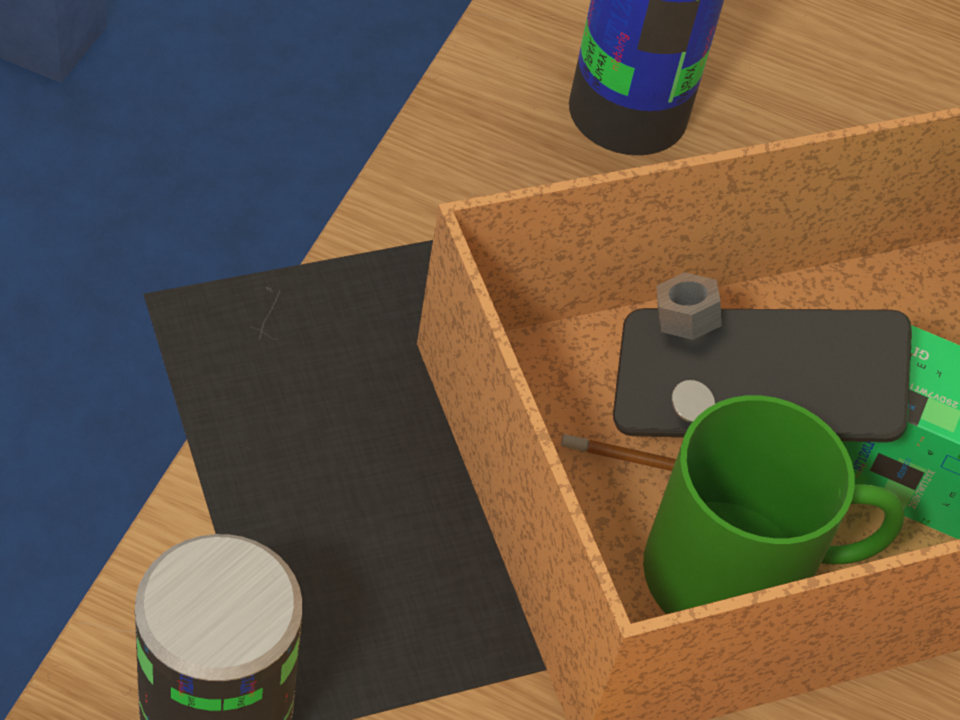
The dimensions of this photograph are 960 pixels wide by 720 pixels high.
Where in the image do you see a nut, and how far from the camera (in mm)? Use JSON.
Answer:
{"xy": [689, 306], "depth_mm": 1043}

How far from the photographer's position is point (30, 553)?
6.658ft

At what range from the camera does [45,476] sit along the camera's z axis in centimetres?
208.5

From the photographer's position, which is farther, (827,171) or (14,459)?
(14,459)

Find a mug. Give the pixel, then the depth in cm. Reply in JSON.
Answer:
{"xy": [758, 492], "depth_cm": 105.6}

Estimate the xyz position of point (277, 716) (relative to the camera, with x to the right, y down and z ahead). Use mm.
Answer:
(-94, 166, 925)

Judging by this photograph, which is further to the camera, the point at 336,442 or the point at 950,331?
the point at 950,331

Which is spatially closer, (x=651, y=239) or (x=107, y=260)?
(x=651, y=239)

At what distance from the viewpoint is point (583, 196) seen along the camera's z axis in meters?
1.049

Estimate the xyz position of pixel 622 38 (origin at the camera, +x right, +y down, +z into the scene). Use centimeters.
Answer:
(8.3, -18.6, 115.4)

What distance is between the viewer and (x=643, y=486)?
107.6 centimetres

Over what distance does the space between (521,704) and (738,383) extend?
0.202 metres

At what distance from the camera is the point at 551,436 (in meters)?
1.088

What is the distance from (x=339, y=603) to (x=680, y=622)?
0.202 meters

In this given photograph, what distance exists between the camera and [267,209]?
233.6 centimetres

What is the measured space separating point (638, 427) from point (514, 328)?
118 mm

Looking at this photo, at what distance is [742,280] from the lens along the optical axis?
46.02 inches

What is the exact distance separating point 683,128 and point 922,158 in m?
0.164

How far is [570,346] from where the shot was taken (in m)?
1.127
